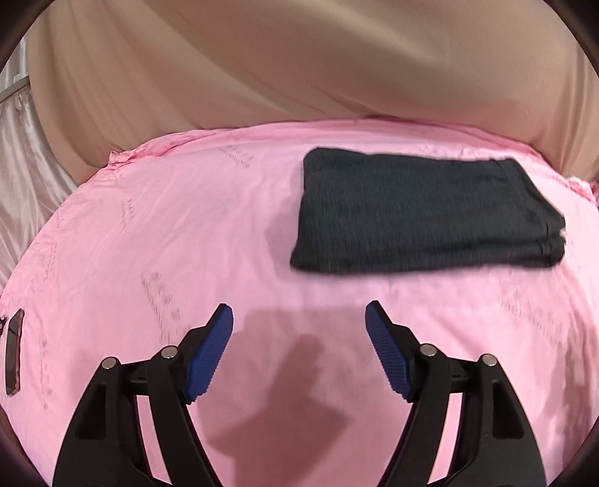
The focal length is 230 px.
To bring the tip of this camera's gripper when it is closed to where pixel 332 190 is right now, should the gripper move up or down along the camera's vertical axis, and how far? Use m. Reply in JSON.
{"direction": "up", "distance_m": 0.091}

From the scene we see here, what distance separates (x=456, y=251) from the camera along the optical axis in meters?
0.165

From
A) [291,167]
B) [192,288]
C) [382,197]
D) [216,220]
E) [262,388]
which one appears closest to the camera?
[262,388]

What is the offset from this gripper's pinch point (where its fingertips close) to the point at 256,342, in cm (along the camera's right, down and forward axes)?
(-3.0, 3.6, 2.3)

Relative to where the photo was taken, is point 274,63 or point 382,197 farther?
point 274,63

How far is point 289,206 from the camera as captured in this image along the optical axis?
0.264 metres

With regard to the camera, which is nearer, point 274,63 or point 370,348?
point 370,348

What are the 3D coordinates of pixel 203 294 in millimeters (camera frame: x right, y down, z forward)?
(-84, 44, 187)

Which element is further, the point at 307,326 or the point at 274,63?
the point at 274,63

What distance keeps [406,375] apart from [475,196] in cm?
23.8

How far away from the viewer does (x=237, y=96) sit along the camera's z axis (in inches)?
13.92

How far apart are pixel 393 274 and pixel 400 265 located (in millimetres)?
18

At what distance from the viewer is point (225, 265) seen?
0.685 feet

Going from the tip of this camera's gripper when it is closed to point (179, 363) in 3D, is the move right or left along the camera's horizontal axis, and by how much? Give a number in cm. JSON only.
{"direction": "left", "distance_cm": 4.3}

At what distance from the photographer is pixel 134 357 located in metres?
0.142

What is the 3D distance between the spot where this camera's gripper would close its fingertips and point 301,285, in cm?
5.5

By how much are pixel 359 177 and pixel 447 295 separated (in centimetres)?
16.3

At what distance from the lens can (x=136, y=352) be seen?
0.145 m

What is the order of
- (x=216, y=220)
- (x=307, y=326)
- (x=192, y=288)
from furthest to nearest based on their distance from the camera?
1. (x=216, y=220)
2. (x=192, y=288)
3. (x=307, y=326)

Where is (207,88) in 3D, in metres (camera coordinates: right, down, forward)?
(-0.173, -0.295, 0.338)

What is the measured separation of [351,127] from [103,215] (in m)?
0.503

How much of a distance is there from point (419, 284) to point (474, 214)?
10.1cm

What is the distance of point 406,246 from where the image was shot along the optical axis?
173mm

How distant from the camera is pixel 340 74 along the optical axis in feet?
0.939

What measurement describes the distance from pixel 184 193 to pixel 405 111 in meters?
0.408

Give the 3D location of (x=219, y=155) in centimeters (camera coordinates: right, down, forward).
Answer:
(-15.0, -16.8, 39.6)

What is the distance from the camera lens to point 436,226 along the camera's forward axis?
176 millimetres
